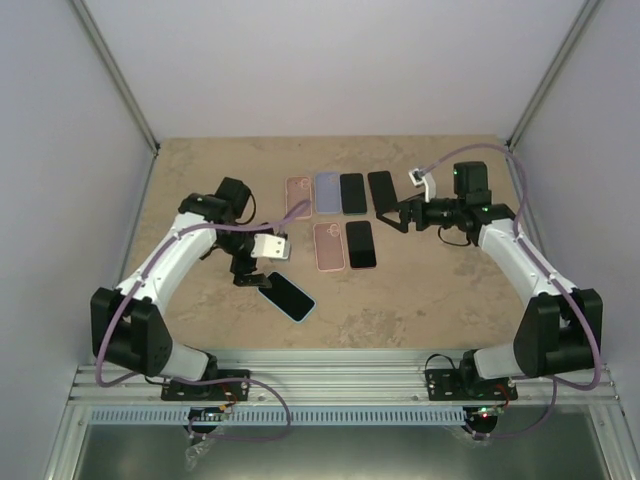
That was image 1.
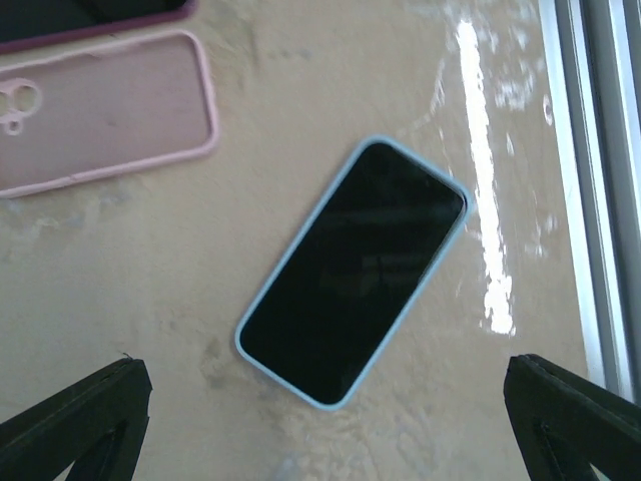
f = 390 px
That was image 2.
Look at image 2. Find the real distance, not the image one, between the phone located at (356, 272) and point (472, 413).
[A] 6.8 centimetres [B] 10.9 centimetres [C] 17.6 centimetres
B

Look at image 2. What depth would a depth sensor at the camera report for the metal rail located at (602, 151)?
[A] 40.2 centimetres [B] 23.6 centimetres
B

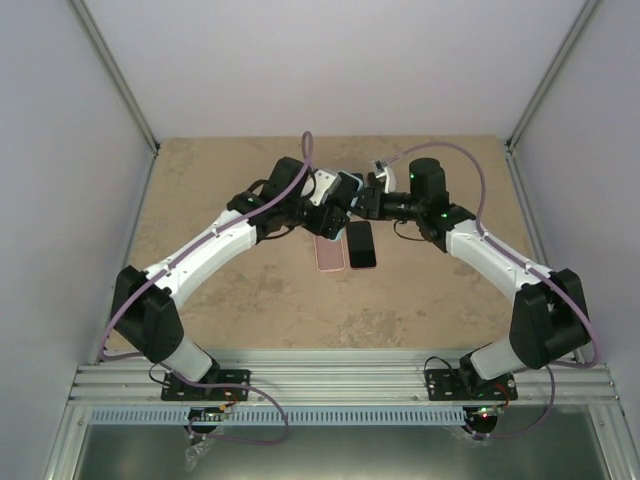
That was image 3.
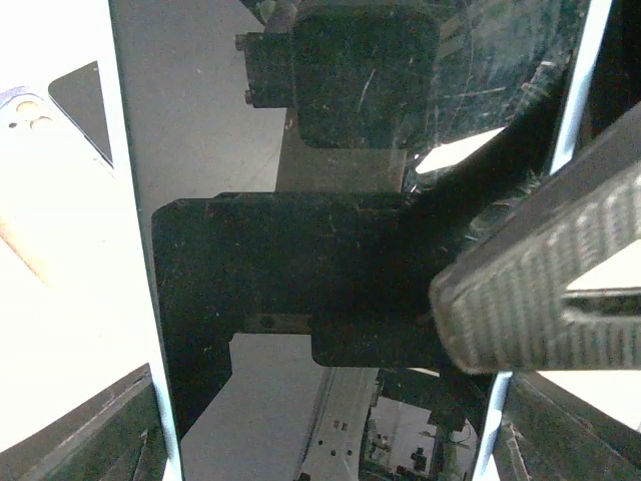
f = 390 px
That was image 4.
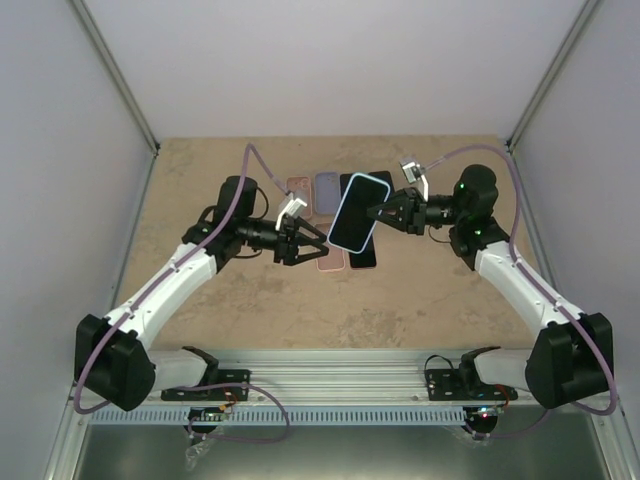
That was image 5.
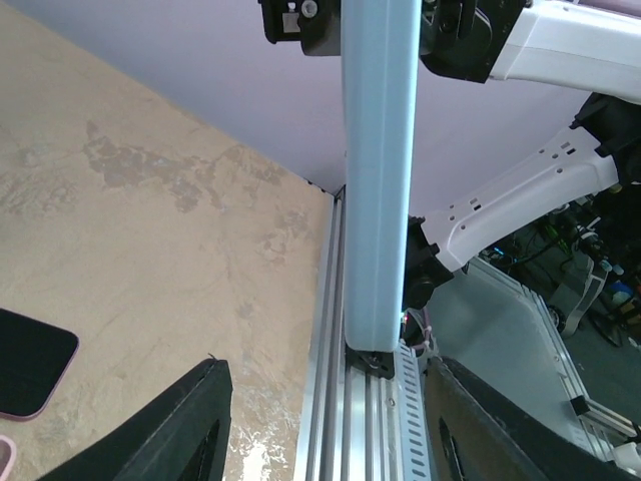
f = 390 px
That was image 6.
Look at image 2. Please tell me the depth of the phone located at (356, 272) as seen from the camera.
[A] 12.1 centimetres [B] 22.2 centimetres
B

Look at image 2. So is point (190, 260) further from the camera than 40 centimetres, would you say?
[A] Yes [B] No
B

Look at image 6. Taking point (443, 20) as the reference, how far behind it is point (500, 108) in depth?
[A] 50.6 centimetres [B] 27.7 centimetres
A

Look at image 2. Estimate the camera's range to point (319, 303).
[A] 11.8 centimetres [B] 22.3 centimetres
B

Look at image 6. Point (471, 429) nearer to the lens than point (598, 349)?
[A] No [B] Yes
B

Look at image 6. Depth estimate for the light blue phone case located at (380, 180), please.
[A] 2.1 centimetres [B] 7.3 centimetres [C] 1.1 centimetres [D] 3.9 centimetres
B

